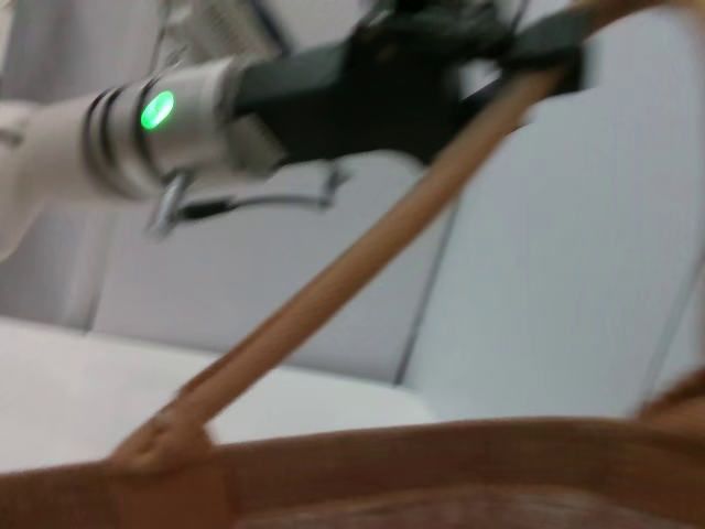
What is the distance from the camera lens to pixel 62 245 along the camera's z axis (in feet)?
2.43

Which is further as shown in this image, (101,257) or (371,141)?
(101,257)

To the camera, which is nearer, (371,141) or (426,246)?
(371,141)

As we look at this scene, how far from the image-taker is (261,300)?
0.81m

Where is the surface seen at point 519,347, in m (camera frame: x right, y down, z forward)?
(0.163, 0.083, 0.682)

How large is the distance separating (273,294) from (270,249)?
0.06 meters

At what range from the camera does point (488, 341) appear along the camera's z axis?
2.409 feet

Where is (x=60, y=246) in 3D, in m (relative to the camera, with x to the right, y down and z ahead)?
(-0.330, -0.022, 0.741)

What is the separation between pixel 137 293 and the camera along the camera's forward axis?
2.522 ft

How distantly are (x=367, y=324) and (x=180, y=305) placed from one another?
229 millimetres

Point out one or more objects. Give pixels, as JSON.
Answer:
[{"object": "handle", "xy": [364, 258]}]

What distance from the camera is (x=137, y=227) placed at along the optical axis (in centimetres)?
74.9

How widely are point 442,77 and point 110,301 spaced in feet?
2.09

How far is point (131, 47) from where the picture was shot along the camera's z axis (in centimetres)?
71.6

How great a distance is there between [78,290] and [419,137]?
2.057 ft

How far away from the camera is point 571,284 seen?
2.080ft

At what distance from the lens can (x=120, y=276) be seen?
0.76 m
